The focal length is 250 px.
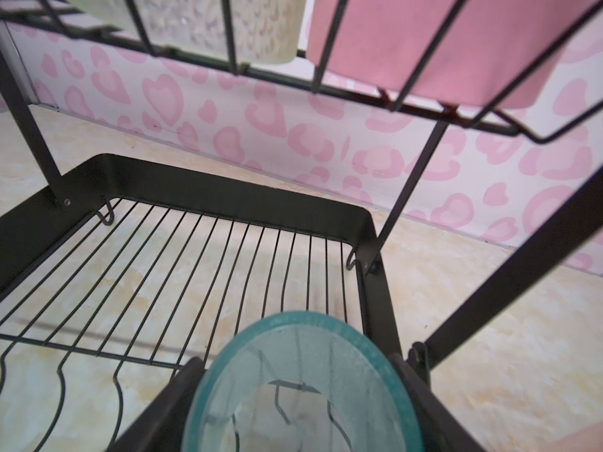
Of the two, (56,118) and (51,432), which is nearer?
(51,432)

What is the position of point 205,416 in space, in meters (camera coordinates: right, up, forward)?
(-0.026, -0.047, 0.066)

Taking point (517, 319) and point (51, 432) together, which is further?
point (517, 319)

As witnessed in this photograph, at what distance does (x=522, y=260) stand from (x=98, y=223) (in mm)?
321

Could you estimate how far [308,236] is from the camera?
0.309 metres

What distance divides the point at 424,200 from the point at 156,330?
39.1cm

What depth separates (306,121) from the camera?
378 mm

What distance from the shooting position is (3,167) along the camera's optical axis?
0.998 ft

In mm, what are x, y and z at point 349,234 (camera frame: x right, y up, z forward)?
(52, -9, 281)

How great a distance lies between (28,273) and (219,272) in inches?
5.85

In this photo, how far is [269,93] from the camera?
36.7 cm

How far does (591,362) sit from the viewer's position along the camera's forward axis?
10.56 inches

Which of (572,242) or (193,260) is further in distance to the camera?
(193,260)

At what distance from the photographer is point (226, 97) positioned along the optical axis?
384 mm

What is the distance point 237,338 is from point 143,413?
0.030 meters

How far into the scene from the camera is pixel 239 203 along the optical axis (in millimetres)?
269

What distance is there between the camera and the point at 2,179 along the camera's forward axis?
29.0cm

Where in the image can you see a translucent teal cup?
(300, 394)
